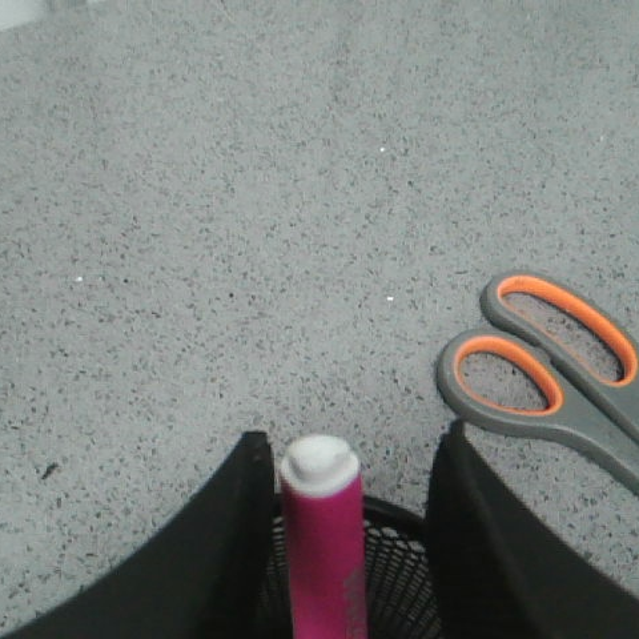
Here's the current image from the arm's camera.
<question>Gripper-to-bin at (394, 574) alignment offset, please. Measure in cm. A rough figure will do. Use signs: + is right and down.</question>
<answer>1, 4</answer>
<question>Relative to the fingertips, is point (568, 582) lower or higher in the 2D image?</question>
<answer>Lower.</answer>
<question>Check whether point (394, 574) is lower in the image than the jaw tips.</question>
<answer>Yes.</answer>
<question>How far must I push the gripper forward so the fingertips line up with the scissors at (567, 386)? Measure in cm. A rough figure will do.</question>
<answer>13</answer>
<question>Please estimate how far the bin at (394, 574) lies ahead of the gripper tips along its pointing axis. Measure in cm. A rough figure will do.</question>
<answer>2</answer>
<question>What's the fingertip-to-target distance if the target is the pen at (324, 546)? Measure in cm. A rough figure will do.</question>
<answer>2</answer>
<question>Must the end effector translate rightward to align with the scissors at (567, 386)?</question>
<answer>Yes.</answer>
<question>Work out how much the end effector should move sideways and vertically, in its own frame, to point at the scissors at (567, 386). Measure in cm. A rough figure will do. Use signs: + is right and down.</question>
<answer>9, 5</answer>
